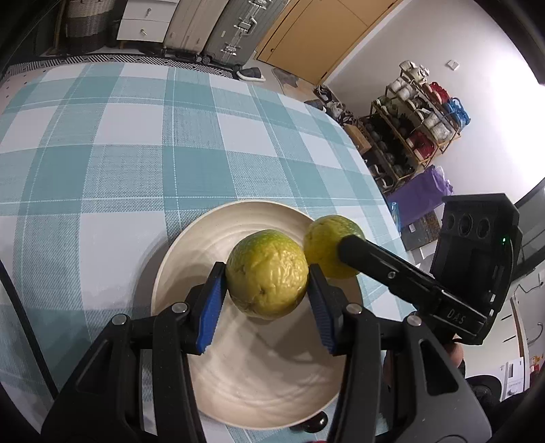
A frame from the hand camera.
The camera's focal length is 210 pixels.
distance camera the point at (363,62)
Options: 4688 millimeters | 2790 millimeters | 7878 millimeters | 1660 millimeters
1660 millimeters

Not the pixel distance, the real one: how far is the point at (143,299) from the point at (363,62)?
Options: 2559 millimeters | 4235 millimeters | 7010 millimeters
2559 millimeters

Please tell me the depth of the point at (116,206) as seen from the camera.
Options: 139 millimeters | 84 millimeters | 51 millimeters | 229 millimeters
139 millimeters

